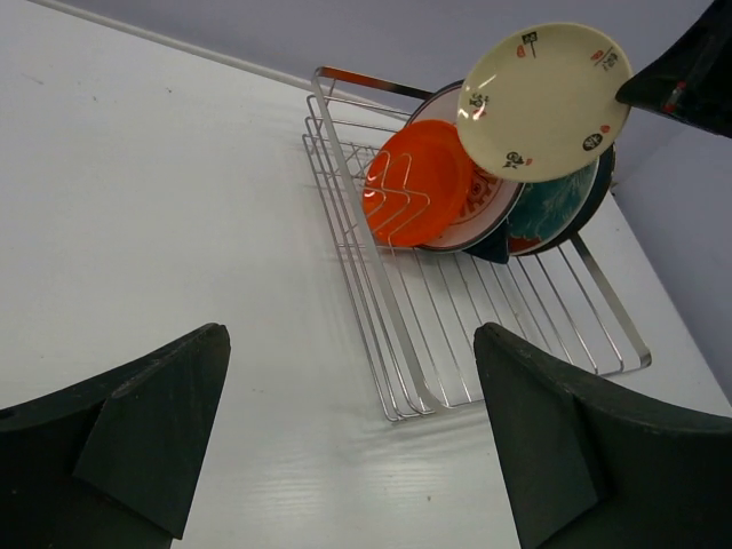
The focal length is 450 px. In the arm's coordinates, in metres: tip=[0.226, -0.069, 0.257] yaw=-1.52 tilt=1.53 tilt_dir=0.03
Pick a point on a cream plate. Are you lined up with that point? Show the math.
Cream plate: pixel (540, 113)
Where the gripper would land if lowered straight down: (221, 486)
Offset right in the picture ≈ 0.196 m
Offset up in the picture ≈ 0.291 m
Picture right, in the arm's axes = (cos(yaw), sin(yaw)) = (cos(-1.52), sin(-1.52)) = (0.051, -0.999)
Picture up, in the arm's axes = (-sin(yaw), cos(yaw)) = (0.999, 0.051)
Move = offset right × picture right + offset up × picture up = 0.196 × (0.051, -0.999) + 0.291 × (0.999, 0.051) = (0.301, -0.181) m
Goal = tip + move = (0.226, -0.069) + (0.301, -0.181) = (0.527, -0.250) m
Distance to move = √(0.301² + (-0.181)²) = 0.351 m
Lined up (within 0.02 m)? 0.351 ≥ 0.02, so no
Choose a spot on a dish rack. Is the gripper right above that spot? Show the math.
Dish rack: pixel (420, 303)
Where the gripper would land if lowered straight down: (221, 486)
Offset right in the picture ≈ 0.189 m
Offset up in the picture ≈ 0.215 m
Picture right, in the arm's axes = (cos(yaw), sin(yaw)) = (cos(-1.52), sin(-1.52)) = (0.051, -0.999)
Picture up, in the arm's axes = (-sin(yaw), cos(yaw)) = (0.999, 0.051)
Move = offset right × picture right + offset up × picture up = 0.189 × (0.051, -0.999) + 0.215 × (0.999, 0.051) = (0.224, -0.178) m
Goal = tip + move = (0.226, -0.069) + (0.224, -0.178) = (0.450, -0.247) m
Distance to move = √(0.224² + (-0.178)²) = 0.286 m
Lined up (within 0.02 m)? 0.286 ≥ 0.02, so no
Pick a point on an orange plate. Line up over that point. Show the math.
Orange plate: pixel (420, 172)
Where the gripper would land if lowered straight down: (221, 486)
Offset right in the picture ≈ 0.147 m
Offset up in the picture ≈ 0.328 m
Picture right, in the arm's axes = (cos(yaw), sin(yaw)) = (cos(-1.52), sin(-1.52)) = (0.051, -0.999)
Picture up, in the arm's axes = (-sin(yaw), cos(yaw)) = (0.999, 0.051)
Move = offset right × picture right + offset up × picture up = 0.147 × (0.051, -0.999) + 0.328 × (0.999, 0.051) = (0.335, -0.130) m
Goal = tip + move = (0.226, -0.069) + (0.335, -0.130) = (0.561, -0.199) m
Distance to move = √(0.335² + (-0.130)²) = 0.359 m
Lined up before moving (within 0.02 m)? 0.359 ≥ 0.02, so no
